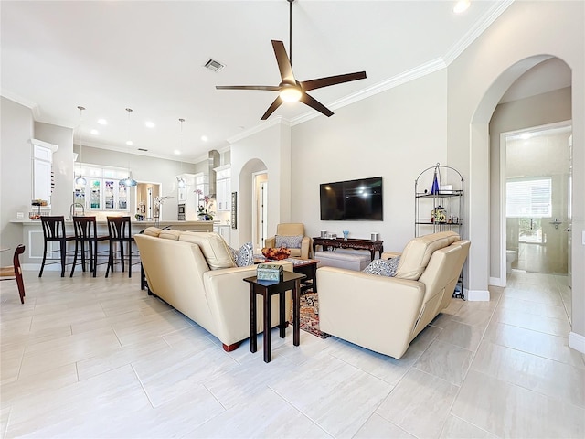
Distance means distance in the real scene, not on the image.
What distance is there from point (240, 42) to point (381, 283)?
337cm

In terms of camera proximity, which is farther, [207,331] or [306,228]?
[306,228]

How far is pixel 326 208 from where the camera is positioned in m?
5.33

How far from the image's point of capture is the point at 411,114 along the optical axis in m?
4.09

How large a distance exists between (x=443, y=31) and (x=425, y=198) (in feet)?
7.18

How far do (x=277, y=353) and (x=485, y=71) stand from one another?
154 inches

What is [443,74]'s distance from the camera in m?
3.75

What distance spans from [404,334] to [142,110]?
243 inches

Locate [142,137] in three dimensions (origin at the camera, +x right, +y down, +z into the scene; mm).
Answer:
(-4230, -2301, 7219)

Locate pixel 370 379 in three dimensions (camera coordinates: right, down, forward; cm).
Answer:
(54, 110, 176)

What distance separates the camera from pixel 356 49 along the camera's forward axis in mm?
3479

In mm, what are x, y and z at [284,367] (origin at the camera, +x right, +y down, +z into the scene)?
(-57, 1088, 1892)

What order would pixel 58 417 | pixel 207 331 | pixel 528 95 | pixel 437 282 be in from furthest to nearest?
1. pixel 528 95
2. pixel 207 331
3. pixel 437 282
4. pixel 58 417

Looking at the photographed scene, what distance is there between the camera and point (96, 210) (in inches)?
314

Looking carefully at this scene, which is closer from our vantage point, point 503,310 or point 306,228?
point 503,310

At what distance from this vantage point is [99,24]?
117 inches

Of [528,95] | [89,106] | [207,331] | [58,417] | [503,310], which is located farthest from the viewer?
[89,106]

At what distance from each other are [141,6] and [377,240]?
4381mm

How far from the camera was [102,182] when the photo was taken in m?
7.97

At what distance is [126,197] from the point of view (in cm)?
853

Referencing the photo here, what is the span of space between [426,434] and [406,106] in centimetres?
423

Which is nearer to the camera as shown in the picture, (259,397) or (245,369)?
(259,397)

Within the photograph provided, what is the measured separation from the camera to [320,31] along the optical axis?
10.3 ft
